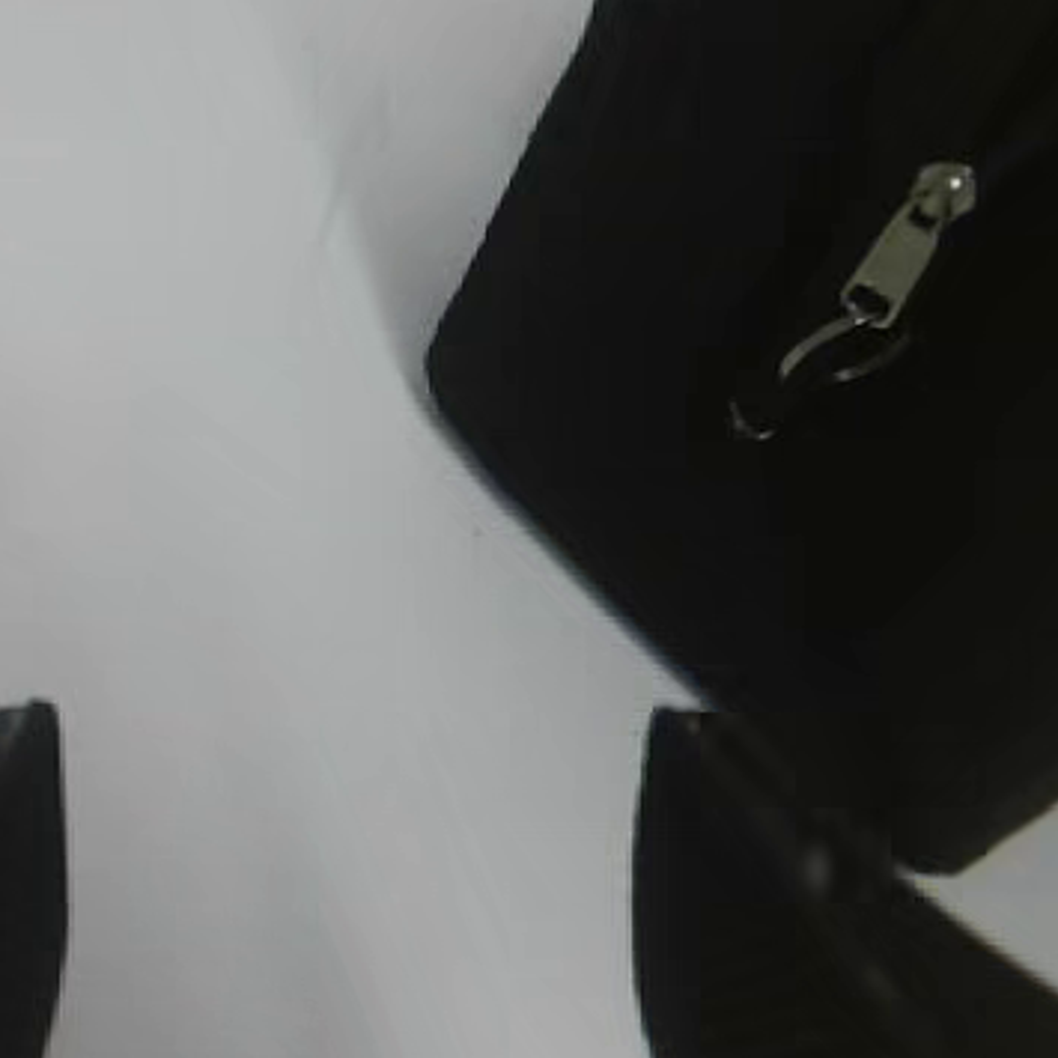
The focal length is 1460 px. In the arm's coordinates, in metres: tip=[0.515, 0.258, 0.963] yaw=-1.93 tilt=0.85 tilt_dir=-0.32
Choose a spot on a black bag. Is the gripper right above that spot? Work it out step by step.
Black bag: at (850, 338)
Where the gripper would land: (372, 1041)
Offset right in the picture ≈ 0.083 m
Offset up in the picture ≈ 0.101 m
Picture right, in the arm's axes = (cos(yaw), sin(yaw)) = (cos(-1.93), sin(-1.93)) = (-0.352, -0.936)
Picture up, in the arm's axes = (-sin(yaw), cos(yaw)) = (0.936, -0.352)
Move = offset right × picture right + offset up × picture up = 0.083 × (-0.352, -0.936) + 0.101 × (0.936, -0.352) = (0.065, -0.113) m
Goal = tip + move = (0.515, 0.258) + (0.065, -0.113) = (0.580, 0.145) m
Length of the move = √(0.065² + (-0.113)²) = 0.130 m
Lined up (within 0.02 m)? 0.130 ≥ 0.02, so no
